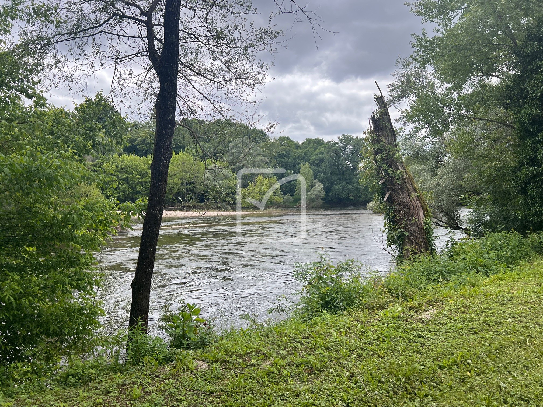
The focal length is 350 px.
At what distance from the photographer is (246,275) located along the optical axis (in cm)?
1395

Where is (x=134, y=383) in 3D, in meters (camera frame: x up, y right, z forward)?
(-2.11, -1.61, 4.09)

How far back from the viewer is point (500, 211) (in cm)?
1516

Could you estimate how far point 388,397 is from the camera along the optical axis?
3.29m

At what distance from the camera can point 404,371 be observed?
3.66 meters

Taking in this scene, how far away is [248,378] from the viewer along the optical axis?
3953 millimetres

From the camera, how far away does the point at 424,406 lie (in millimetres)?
3094

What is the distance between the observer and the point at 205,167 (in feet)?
24.7

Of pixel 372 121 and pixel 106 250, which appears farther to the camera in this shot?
pixel 106 250

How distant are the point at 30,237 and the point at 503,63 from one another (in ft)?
53.6

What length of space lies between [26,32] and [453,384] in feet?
29.3

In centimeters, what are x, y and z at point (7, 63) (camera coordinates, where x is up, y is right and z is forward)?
(268, -504, 668)

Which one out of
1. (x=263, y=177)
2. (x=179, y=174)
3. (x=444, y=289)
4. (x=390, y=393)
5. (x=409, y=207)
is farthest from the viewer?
(x=263, y=177)

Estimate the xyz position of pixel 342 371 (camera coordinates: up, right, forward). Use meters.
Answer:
(-1.84, 0.78, 3.83)

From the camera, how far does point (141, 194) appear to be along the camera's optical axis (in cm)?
4388

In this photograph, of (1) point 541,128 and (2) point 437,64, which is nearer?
(1) point 541,128

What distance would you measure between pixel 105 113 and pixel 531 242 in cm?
1232

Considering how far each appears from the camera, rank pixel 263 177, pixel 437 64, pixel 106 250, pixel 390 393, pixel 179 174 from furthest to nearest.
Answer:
pixel 263 177, pixel 179 174, pixel 106 250, pixel 437 64, pixel 390 393

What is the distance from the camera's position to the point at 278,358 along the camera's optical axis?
4324mm

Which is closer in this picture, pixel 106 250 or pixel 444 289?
pixel 444 289

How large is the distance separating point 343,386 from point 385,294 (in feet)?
12.3

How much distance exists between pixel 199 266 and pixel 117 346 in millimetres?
9870

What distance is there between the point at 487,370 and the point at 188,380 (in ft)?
10.5
